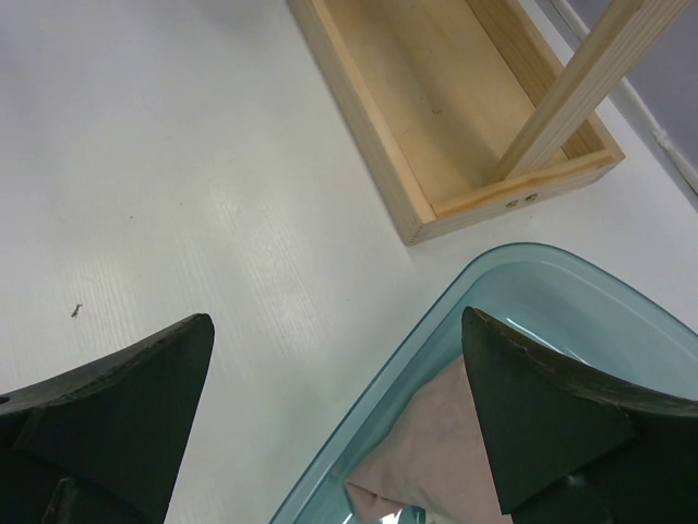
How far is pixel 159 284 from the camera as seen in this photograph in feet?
1.224

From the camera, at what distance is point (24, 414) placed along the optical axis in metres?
0.066

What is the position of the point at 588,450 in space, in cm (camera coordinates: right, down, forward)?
(3.9, 3.0, 7.0)

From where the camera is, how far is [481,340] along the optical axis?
0.127 m

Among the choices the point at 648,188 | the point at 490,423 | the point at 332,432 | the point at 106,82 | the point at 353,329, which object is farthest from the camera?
the point at 648,188

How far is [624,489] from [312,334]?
12.71 inches

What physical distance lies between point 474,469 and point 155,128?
41.7 centimetres

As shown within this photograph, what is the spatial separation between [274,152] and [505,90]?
284mm

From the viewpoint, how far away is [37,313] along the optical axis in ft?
1.152

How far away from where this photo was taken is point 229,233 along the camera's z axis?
39.9cm

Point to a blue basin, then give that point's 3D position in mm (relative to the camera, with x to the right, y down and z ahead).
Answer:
(567, 295), at (181, 25, 358)

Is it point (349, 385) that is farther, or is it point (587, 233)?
point (587, 233)

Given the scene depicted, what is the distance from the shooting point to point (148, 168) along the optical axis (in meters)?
0.410

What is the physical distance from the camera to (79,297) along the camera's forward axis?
360 millimetres

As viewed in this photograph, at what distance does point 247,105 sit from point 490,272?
0.985 ft

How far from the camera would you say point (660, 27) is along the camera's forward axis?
10.09 inches

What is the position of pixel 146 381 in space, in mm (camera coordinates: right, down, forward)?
(-48, 27, 101)

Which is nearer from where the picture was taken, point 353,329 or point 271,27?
point 353,329
